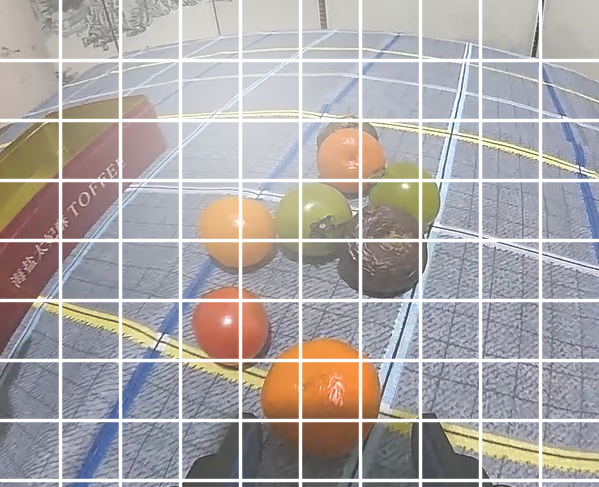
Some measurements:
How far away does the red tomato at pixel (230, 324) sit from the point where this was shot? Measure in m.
about 0.141 m
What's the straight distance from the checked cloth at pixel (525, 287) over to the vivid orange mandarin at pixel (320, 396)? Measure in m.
about 0.120 m
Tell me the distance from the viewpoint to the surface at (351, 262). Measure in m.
about 0.161 m
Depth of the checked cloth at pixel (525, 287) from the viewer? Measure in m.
about 0.162 m
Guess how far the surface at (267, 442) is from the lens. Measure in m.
about 0.127 m
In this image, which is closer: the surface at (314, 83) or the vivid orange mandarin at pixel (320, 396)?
the vivid orange mandarin at pixel (320, 396)
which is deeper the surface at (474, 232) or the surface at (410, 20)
the surface at (410, 20)
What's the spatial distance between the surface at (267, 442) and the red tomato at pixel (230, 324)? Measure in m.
about 0.046 m
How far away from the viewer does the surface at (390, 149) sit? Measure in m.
about 0.258 m
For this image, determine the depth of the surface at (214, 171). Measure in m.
about 0.266 m
